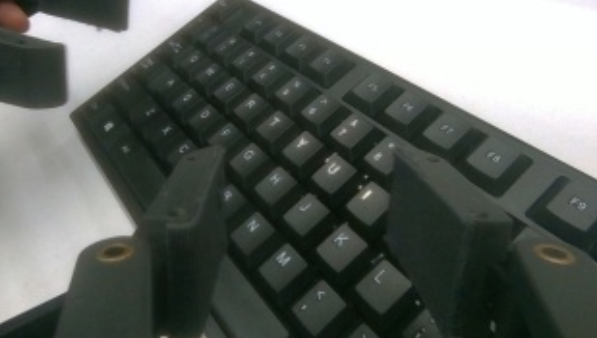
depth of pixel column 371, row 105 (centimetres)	18
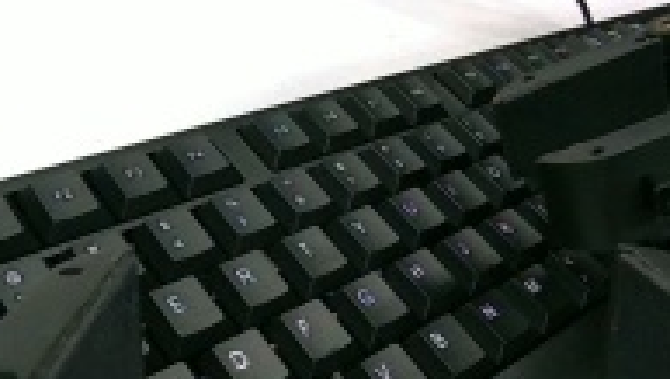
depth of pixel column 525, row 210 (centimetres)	23
